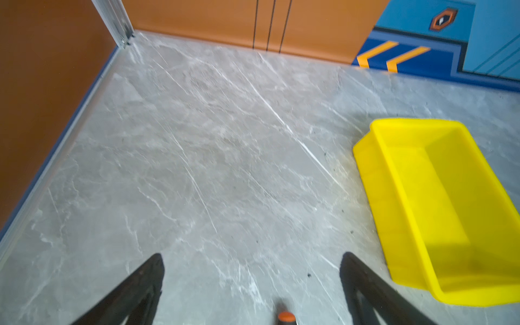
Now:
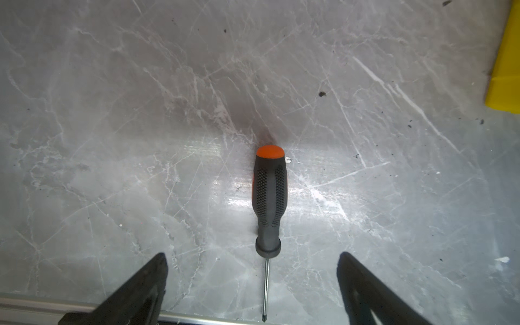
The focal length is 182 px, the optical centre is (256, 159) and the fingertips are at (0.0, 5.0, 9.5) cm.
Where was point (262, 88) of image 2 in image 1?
[277, 272]
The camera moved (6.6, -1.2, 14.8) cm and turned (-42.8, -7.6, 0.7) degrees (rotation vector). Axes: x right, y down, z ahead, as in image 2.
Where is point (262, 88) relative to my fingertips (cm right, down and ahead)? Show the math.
Match in image 1: (277, 272)
Lens distortion: small, but non-square pixels can throw off triangulation
Depth ≈ 14.9 cm
Right of the camera ≈ 0.5 cm
Down from the camera ≈ -5.5 cm
From the fingertips = (right, down, depth) - fingertips = (0.5, -5.5, 14.9) - (0.0, 5.0, 9.5) = (0.5, -10.5, 5.4) cm
Would the fingertips close on that exact spot? no
